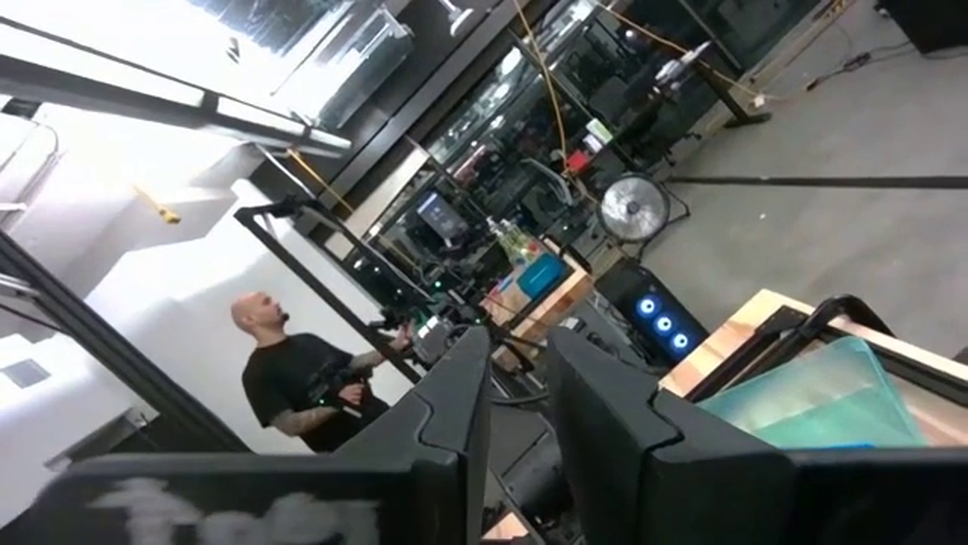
The camera sees the round fan at a depth of 3.71m.
For the round fan, the width is 0.49m.
